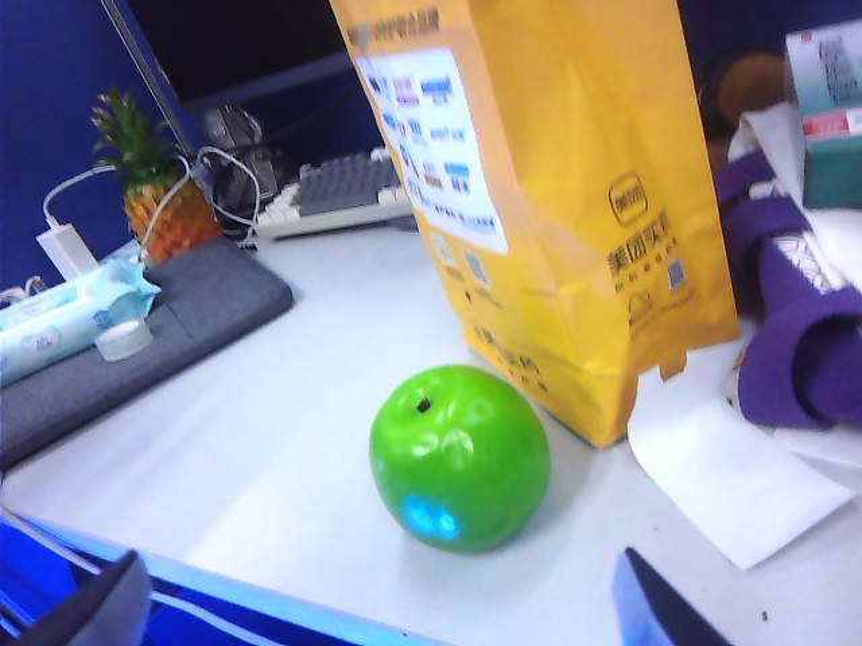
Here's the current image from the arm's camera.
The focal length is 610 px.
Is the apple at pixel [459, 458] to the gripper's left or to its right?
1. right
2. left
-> 1
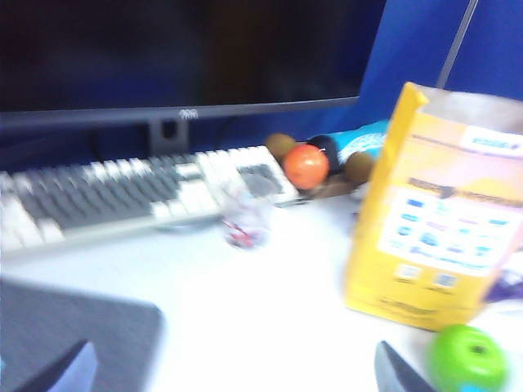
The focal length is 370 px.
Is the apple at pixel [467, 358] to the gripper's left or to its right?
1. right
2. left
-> 1
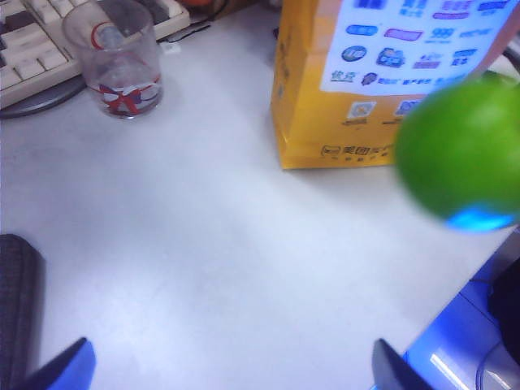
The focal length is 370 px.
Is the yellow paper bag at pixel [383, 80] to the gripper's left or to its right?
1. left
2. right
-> 2
